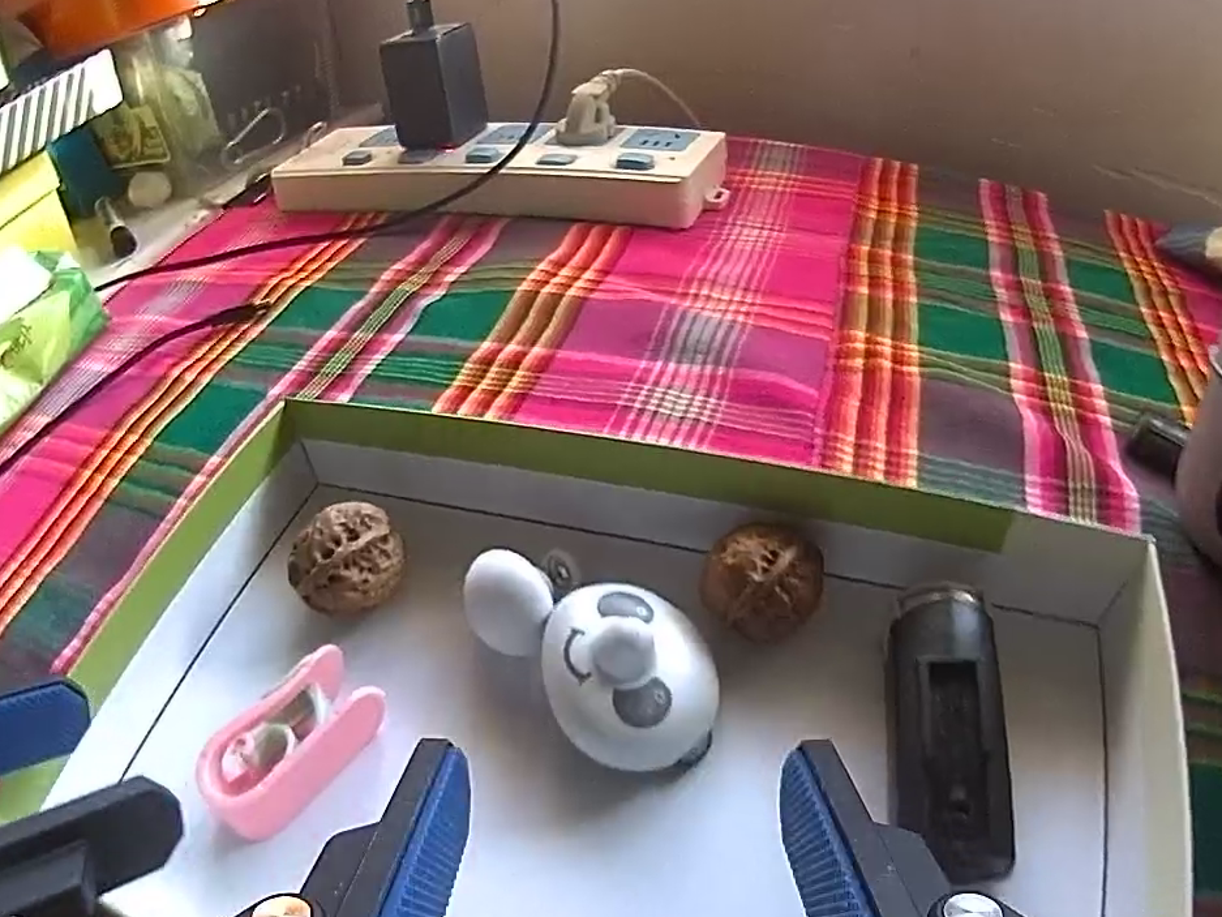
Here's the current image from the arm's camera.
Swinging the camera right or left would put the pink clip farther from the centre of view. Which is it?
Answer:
Right
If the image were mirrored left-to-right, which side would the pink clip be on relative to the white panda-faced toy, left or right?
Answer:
Right
